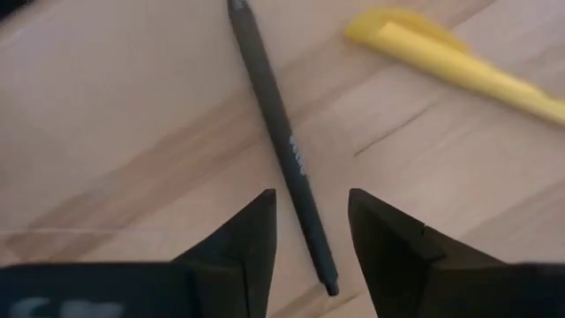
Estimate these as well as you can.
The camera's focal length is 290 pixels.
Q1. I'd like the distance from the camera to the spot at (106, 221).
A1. Approximately 4.8 inches

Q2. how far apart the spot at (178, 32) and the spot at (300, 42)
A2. Approximately 1.8 inches

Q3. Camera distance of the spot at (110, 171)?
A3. Approximately 4.6 inches

